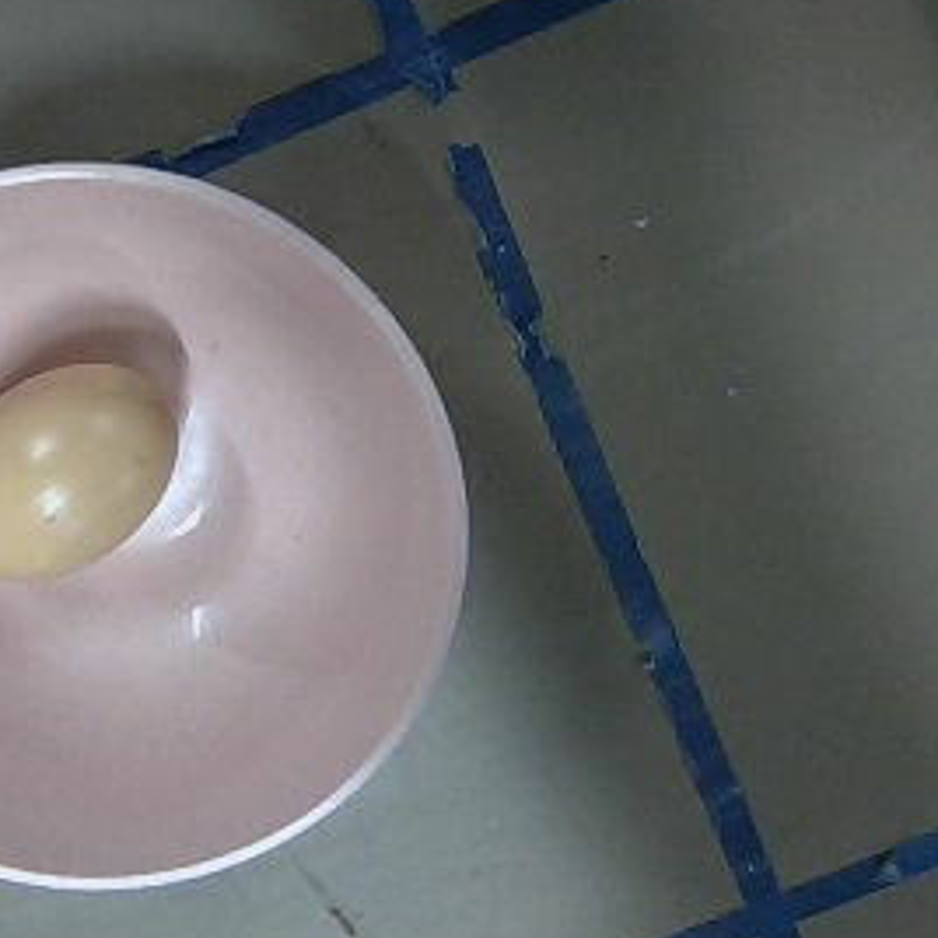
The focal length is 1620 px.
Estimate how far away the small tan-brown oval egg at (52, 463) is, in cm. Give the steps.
True size: about 4.1 cm
Edges: (5, 392), (108, 546)
Size in pixels = sqrt((108 - 5)^2 + (546 - 392)^2) = 185 px
Depth = focal length * true size / size in pixels = 1620 * 4.1 / 185 = 35.9 cm
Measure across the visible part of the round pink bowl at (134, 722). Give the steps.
True size: about 15.1 cm
Edges: (87, 166), (87, 887)
Size in pixels = 887 - 166 = 721 px
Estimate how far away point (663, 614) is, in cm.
40.0
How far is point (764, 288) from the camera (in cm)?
38.3
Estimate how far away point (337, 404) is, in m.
0.360
